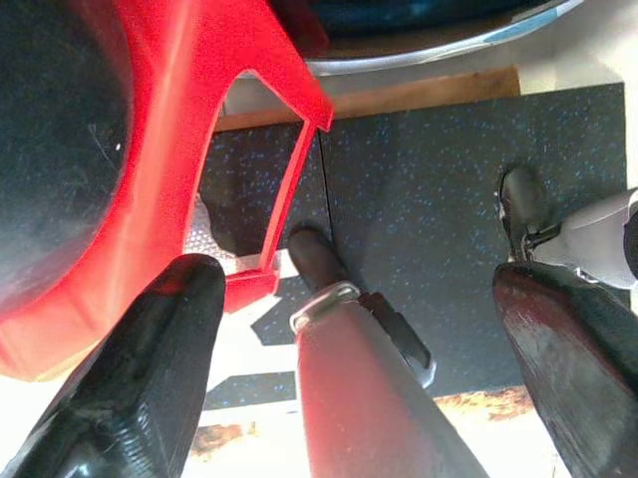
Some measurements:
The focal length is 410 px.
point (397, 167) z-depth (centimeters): 64.7
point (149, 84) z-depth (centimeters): 19.6
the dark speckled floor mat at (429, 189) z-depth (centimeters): 65.4
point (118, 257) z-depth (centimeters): 21.3
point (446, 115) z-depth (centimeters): 63.9
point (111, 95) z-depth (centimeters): 16.2
